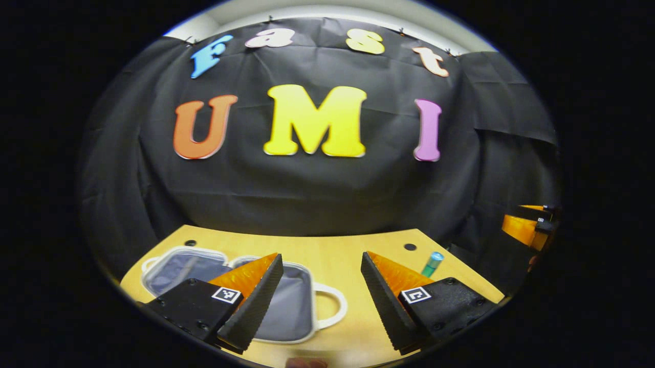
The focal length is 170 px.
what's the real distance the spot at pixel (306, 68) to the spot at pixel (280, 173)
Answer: 44.6 centimetres.
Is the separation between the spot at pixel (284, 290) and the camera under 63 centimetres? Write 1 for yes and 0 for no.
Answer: 1
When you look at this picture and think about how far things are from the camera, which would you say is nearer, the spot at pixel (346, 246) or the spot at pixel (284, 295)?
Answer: The spot at pixel (284, 295).
